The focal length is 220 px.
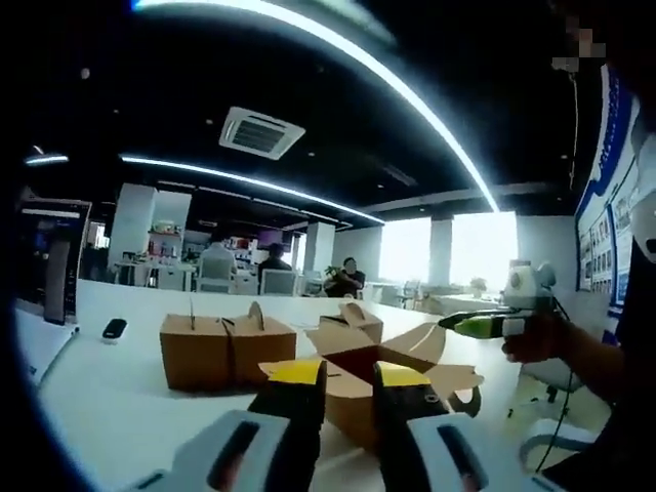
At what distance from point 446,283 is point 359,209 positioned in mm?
2661

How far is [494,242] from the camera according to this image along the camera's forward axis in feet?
12.039

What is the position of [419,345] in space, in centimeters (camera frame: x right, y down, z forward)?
(10.2, 11.0, 26.4)

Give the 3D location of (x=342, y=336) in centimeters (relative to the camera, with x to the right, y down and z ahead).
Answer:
(-0.2, 9.9, 28.2)

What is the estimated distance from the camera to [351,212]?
5.202 m

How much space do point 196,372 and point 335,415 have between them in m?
0.185

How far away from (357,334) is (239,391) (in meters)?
0.190

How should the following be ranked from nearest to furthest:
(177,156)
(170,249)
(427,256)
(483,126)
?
(483,126) < (177,156) < (170,249) < (427,256)

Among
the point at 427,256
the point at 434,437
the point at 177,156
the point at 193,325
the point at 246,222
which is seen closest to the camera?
the point at 434,437

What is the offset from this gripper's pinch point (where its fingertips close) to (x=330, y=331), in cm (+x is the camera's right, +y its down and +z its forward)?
(-1.6, 4.2, 16.0)

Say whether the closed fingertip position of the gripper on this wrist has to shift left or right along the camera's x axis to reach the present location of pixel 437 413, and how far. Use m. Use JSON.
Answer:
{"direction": "right", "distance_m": 0.035}

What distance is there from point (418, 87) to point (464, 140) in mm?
1056

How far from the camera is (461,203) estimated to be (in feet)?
13.191

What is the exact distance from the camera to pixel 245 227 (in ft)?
17.854

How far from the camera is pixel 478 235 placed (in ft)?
12.939

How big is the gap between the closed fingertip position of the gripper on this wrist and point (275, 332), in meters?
0.193

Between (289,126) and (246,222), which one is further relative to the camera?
(246,222)

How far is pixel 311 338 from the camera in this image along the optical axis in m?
0.249

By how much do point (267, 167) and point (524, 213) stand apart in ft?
16.601

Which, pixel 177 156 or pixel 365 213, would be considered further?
pixel 365 213

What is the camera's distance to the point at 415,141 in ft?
7.840

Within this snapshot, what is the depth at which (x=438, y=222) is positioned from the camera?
4609 millimetres

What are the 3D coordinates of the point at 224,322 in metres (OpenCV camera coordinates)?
(-0.179, 0.088, 0.282)

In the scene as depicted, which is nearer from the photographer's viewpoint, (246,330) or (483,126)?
(246,330)

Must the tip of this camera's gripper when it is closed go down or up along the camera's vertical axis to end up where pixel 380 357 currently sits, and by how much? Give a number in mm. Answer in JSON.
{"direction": "down", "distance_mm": 78}

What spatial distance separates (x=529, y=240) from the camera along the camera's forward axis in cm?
310.7

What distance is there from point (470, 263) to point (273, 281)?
383.8cm
